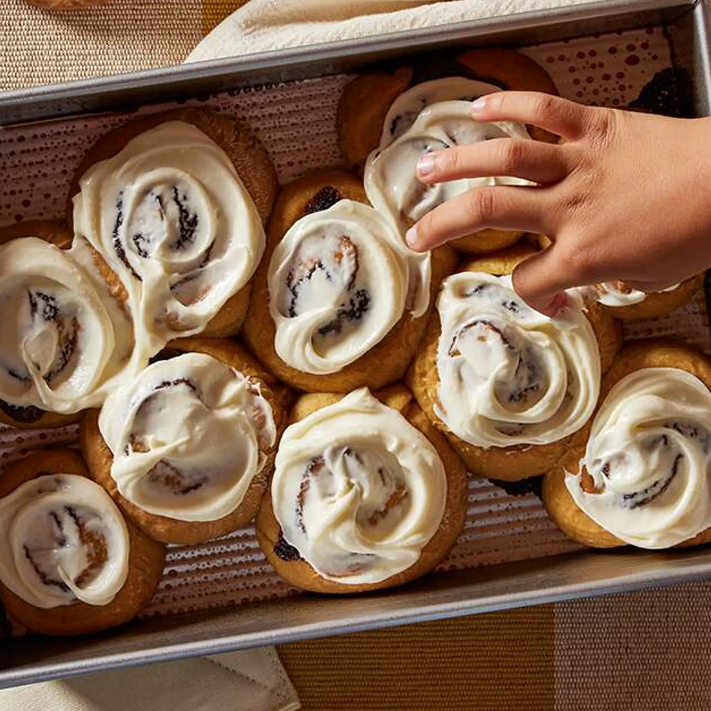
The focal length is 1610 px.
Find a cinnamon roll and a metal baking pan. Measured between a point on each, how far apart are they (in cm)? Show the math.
Cinnamon roll: at (178, 220), depth ≈ 64.3 cm
Metal baking pan: at (295, 612), depth ≈ 64.9 cm
Difference across the image ≈ 16.5 cm
Depth difference = 64.9 - 64.3 = 0.6 cm
Distance = √(difference across the image² + depth difference²) = √(16.5² + 0.6²) = 16.5 cm
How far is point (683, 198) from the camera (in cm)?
57.9
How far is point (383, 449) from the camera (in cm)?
63.6
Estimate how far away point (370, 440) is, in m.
0.634
